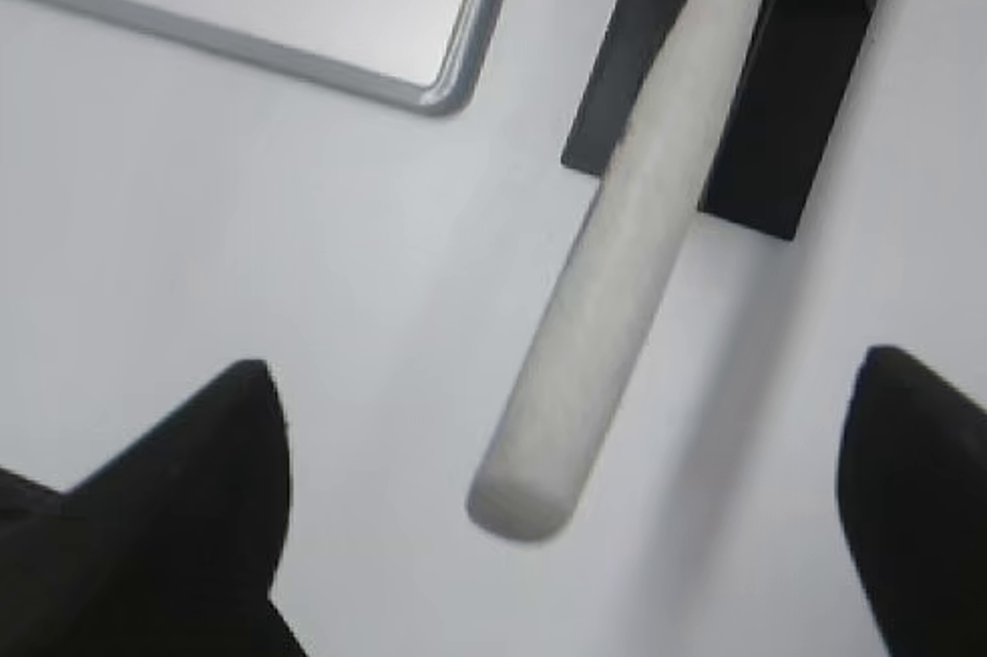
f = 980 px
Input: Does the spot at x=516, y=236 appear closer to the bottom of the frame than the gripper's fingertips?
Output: No.
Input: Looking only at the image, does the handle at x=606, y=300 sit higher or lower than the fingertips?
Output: Higher.
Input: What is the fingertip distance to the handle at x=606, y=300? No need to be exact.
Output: 5 centimeters.
